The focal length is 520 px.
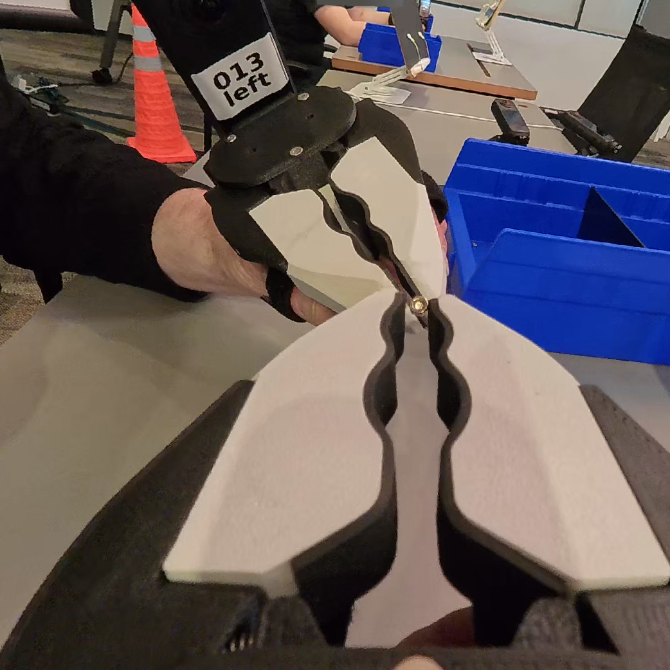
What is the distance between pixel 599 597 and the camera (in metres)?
0.058

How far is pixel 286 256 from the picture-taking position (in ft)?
0.653

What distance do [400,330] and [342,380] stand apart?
30 millimetres

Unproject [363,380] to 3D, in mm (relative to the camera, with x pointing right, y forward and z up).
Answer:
(6, 96, -8)

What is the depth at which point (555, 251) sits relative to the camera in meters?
0.321

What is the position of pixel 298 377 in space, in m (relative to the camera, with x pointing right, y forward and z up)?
(-0.006, 0.099, -0.008)

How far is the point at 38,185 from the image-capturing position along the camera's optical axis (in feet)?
1.267

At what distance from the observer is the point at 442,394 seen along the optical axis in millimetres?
104

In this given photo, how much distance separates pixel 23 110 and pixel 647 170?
53.1 centimetres

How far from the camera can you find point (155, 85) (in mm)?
2616

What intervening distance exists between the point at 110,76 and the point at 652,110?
12.418ft

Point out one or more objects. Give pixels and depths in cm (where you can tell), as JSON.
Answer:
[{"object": "small nut", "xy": [418, 303]}, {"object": "blue bin", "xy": [636, 299], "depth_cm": 33.8}]

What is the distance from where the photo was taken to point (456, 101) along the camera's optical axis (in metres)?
1.649

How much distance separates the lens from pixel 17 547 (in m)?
0.248

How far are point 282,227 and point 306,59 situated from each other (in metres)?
2.364
